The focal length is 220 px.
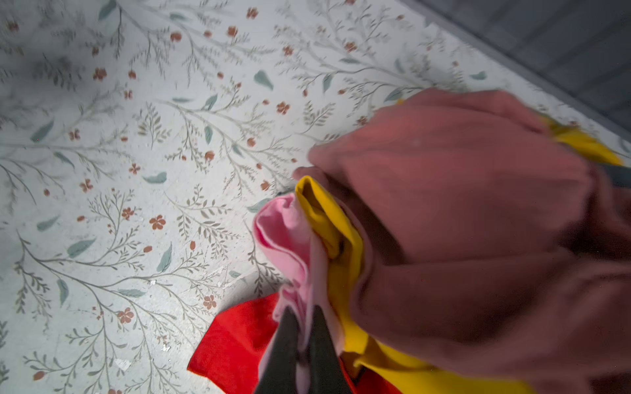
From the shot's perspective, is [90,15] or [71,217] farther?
[90,15]

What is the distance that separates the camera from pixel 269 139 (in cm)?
28.4

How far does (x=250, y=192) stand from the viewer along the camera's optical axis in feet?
0.887

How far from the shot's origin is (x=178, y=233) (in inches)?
10.09

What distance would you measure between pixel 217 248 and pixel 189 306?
63 mm

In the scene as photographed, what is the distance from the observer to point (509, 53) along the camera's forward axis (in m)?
0.353

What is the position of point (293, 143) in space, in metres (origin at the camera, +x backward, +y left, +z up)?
(-0.285, 0.015, 0.058)

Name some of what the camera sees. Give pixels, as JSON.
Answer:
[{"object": "cloth", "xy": [280, 231]}]

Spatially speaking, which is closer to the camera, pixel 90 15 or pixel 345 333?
pixel 345 333

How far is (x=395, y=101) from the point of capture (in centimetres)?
30.5

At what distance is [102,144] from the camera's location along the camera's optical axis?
0.876 feet

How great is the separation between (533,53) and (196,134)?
0.505 metres

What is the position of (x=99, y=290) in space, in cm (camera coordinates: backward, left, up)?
(-24.0, 22.3, -10.0)

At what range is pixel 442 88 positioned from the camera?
0.315m

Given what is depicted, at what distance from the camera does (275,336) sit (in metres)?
0.074

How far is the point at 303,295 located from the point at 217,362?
20.8cm

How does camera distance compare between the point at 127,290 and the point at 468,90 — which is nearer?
the point at 127,290

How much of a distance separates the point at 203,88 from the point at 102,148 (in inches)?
5.43
